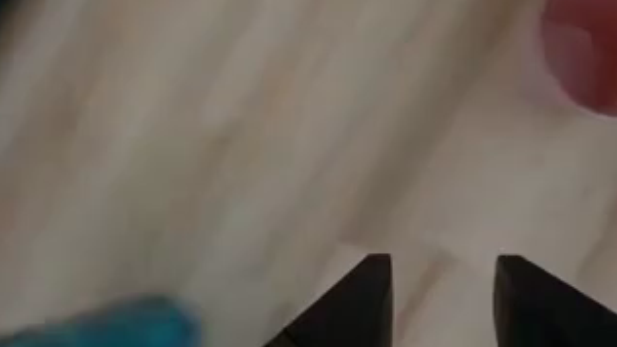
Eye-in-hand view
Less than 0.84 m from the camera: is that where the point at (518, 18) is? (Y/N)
Y
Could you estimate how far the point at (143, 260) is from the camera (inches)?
That's 16.1 in.
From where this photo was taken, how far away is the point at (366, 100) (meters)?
Close to 0.391 m.
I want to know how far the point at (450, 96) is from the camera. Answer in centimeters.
I'd say 38.4 cm.
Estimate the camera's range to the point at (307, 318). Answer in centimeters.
Its depth is about 8.0 cm.
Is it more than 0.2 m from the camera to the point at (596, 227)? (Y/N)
Y
